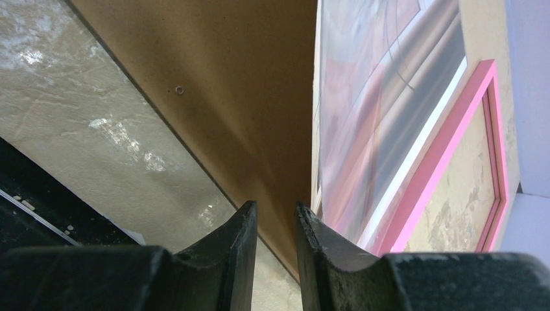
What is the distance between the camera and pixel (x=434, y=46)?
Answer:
13.2 in
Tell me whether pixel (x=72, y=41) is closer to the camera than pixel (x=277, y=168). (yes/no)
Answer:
yes
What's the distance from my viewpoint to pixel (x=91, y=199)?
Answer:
4.9 in
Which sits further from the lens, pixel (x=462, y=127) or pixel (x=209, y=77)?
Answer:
pixel (x=462, y=127)
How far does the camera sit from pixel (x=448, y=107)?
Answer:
15.2 in
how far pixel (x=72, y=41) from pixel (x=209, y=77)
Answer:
2.4 in
